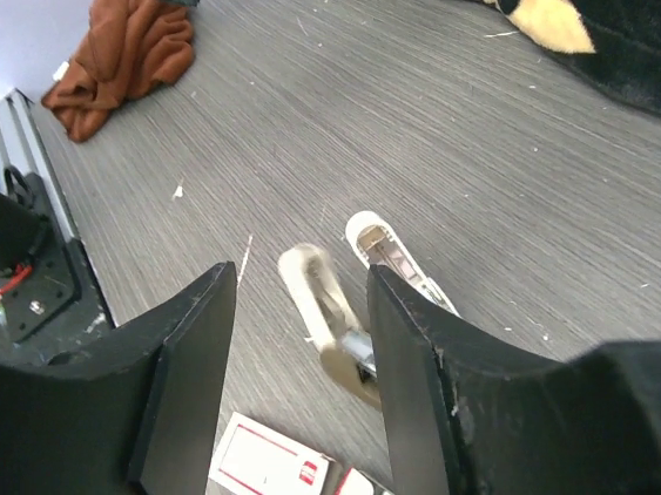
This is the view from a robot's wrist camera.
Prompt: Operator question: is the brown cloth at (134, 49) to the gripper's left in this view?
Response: Yes.

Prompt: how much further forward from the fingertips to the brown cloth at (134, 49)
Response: 35.6 centimetres.

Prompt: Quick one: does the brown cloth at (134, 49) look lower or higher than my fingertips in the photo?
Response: Higher.

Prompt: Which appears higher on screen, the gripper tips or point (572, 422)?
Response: The gripper tips.

